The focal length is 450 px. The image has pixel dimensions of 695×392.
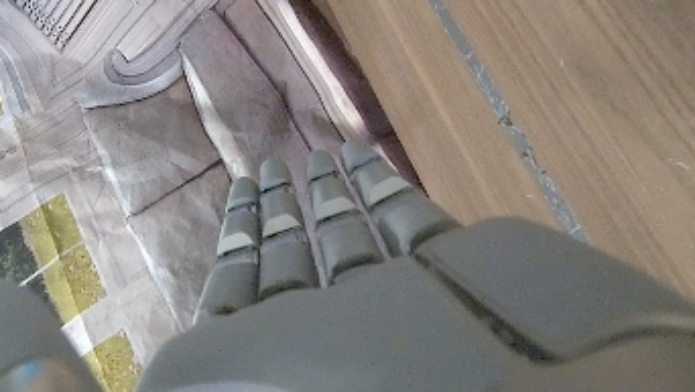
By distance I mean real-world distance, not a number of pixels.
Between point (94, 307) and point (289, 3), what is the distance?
44.5 centimetres

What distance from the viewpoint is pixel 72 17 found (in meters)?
0.597

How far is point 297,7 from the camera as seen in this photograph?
60.4 cm

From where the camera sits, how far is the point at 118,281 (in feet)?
1.699

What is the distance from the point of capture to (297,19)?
23.73 inches

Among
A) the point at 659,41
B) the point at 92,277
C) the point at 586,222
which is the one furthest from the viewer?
the point at 92,277

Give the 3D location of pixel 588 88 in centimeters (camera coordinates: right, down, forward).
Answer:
(10.8, -4.7, 24.7)

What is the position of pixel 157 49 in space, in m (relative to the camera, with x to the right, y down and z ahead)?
(-0.277, -0.198, 0.612)

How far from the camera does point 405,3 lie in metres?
0.395

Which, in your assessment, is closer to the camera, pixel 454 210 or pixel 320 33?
pixel 454 210

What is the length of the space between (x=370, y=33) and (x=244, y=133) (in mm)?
208

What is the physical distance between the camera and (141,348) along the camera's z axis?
0.513 m

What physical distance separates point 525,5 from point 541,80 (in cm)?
4.0

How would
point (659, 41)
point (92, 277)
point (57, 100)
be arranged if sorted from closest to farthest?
point (659, 41)
point (92, 277)
point (57, 100)

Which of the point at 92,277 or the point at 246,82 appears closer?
the point at 92,277

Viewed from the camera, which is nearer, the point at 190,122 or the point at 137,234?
the point at 137,234

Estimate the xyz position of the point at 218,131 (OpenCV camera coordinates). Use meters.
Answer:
(-0.180, -0.083, 0.603)

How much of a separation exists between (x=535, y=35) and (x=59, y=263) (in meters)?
0.543

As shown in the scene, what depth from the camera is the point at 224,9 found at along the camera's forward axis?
1.967 ft

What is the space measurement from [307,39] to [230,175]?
19.7cm

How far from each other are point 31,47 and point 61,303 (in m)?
0.392

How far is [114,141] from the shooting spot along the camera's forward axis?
1.903 ft

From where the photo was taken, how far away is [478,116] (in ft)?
1.206
